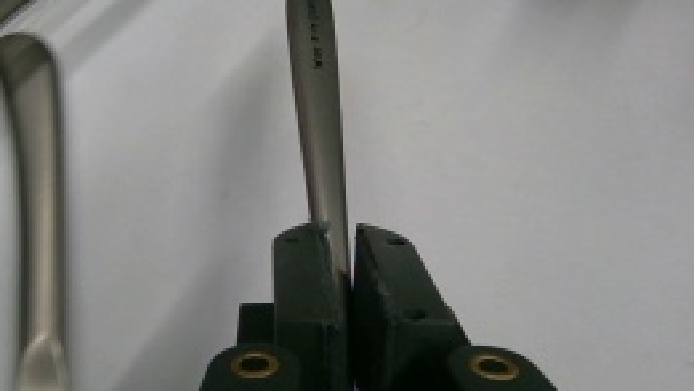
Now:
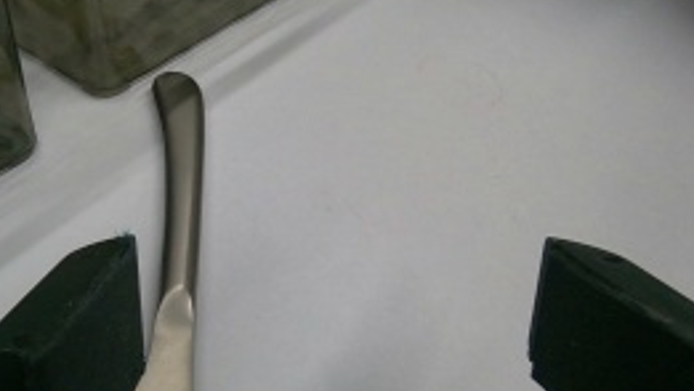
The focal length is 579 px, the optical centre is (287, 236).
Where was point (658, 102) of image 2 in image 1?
[600, 5]
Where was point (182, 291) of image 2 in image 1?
[47, 340]
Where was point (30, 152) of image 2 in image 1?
out of view
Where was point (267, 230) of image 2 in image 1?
[151, 234]
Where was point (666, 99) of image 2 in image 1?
[608, 1]
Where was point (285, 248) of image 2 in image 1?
[175, 256]
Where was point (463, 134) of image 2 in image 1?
[381, 74]
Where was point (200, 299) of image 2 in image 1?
[74, 339]
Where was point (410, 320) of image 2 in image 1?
hidden
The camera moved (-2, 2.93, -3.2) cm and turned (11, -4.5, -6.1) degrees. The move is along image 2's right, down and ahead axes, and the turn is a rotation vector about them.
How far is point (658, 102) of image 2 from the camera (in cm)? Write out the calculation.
In image 1: (600, 5)
Lens distortion: small
Without the rotation = (600, 5) rotated by (-11, 4.5, 6.1) degrees = (661, 154)
Disparity in y = 154 - 102 = 52 px
Pixels from centre = 154 - 236 = -82 px
Depth = (focal length × move down - pixels from centre × move ahead) / disparity = (579 × 2.93 - (-82) × (-3.2)) / 52 = (1696.47 - 262.4) / 52 = 1434.07 / 52 = 27.6 cm
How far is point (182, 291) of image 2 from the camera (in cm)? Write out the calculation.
In image 1: (47, 340)
Lens distortion: small
Without the rotation = (47, 340) rotated by (-11, 4.5, 6.1) degrees = (73, 430)
Disparity in y = 430 - 291 = 139 px
Pixels from centre = 430 - 236 = 194 px
Depth = (focal length × move down - pixels from centre × move ahead) / disparity = (579 × 2.93 - 194 × (-3.2)) / 139 = (1696.47 - (-620.8)) / 139 = 2317.27 / 139 = 16.7 cm
